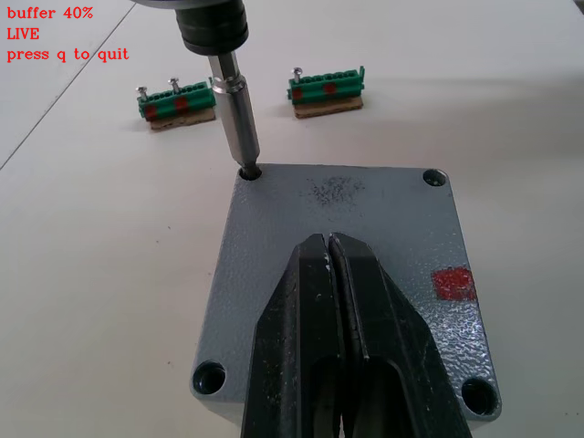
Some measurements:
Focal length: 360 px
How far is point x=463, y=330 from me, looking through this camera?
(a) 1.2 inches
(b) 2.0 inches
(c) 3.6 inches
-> (c)
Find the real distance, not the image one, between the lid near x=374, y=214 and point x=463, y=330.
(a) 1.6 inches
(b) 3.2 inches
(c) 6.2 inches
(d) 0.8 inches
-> (a)
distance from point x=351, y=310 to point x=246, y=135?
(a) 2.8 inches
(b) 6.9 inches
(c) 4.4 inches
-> (a)
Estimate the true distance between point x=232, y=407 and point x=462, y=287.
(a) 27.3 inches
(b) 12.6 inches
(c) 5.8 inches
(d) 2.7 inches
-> (d)
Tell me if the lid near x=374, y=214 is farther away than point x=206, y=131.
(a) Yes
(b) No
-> (b)
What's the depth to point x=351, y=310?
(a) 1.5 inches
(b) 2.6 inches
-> (b)
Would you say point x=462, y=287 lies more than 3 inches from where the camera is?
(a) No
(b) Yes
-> (b)
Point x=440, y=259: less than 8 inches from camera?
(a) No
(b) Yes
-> (b)
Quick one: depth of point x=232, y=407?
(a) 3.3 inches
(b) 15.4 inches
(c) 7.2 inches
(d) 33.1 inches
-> (a)
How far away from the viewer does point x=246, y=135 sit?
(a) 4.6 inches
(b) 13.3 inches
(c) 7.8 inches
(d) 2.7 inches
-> (a)
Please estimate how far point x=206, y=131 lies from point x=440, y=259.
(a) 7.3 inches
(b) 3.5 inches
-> (a)
